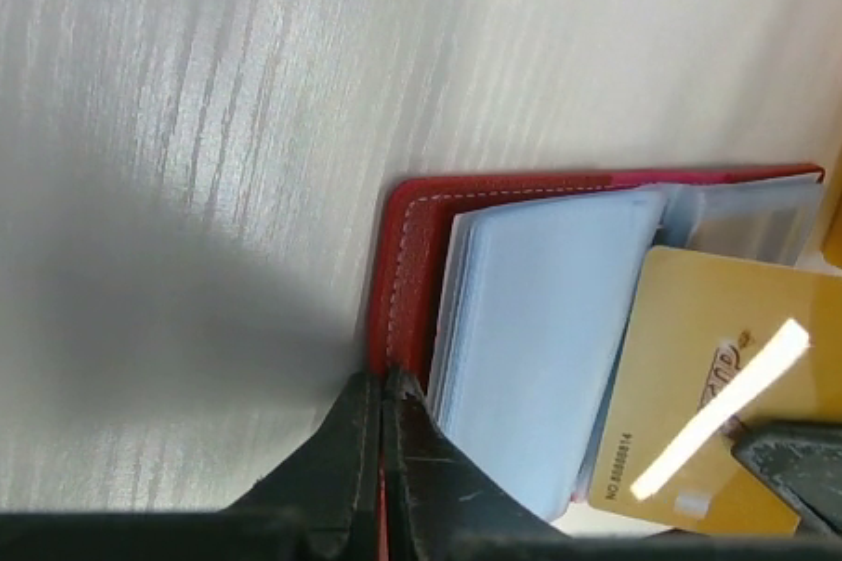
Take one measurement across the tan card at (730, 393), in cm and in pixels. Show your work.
Actual span ≈ 5.3 cm
Endpoints: (620, 367), (839, 419)
Span in the image = sqrt((839 - 620)^2 + (419 - 367)^2) = 225 px
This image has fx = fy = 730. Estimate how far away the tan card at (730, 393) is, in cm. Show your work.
Distance = focal length * actual span / span in the image = 730 * 5.3 / 225 = 17.2 cm
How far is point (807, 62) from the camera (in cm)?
18.8
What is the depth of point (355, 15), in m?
0.111
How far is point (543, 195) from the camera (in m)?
0.149
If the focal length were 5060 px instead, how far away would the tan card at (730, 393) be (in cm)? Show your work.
Distance = focal length * actual span / span in the image = 5060 * 5.3 / 225 = 119.2 cm
